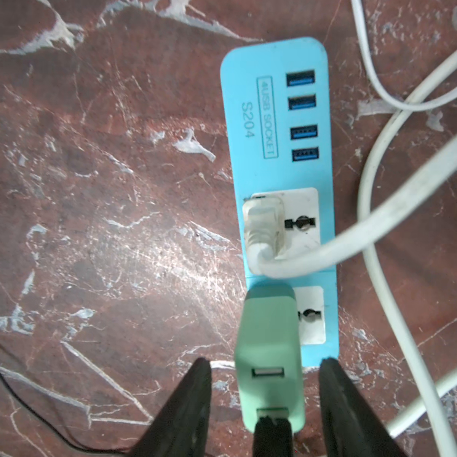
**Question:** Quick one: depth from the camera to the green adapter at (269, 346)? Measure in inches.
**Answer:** 3.8

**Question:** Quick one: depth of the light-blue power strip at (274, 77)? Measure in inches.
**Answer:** 4.6

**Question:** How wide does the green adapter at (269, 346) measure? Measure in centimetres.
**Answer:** 2.5

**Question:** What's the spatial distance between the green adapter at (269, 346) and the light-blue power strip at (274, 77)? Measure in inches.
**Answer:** 4.2

